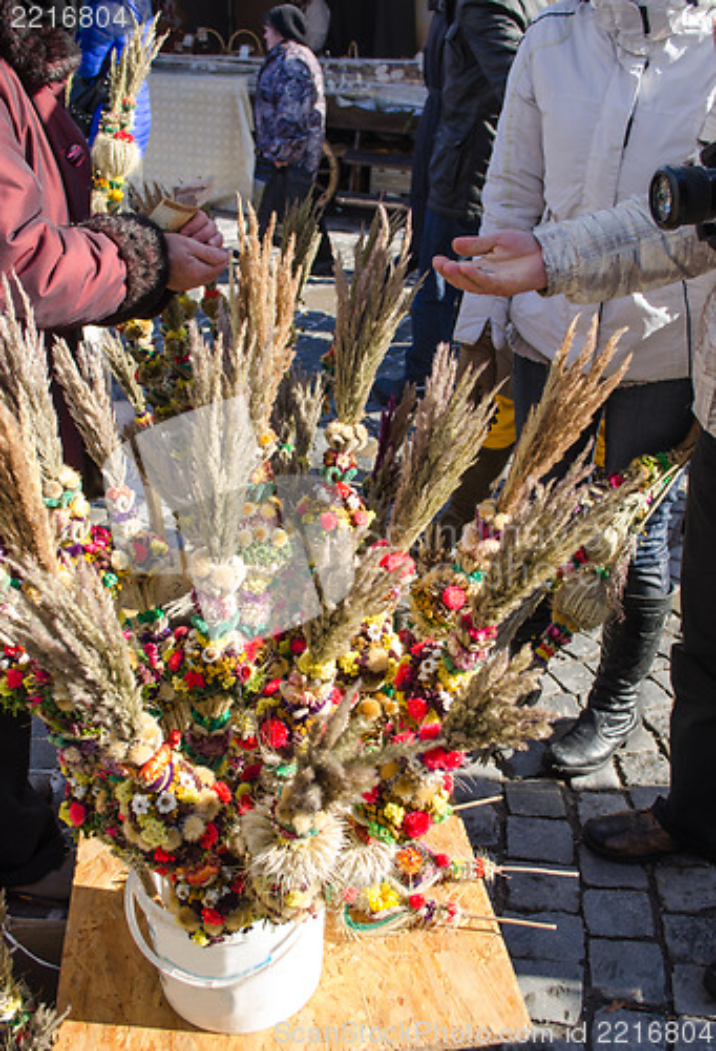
Prompt: Which is the more faraway one, pixel x=177, y=856 or the black shoe at pixel x=630, y=837?
Response: the black shoe at pixel x=630, y=837

Prompt: Tell me which of the white plastic bucket at pixel x=229, y=967 and pixel x=467, y=112 is more distant from the lens.
Response: pixel x=467, y=112

Prompt: Is pixel x=649, y=593 set back farther from the camera than the dried plant stem at pixel x=368, y=314? Yes or no?
Response: yes

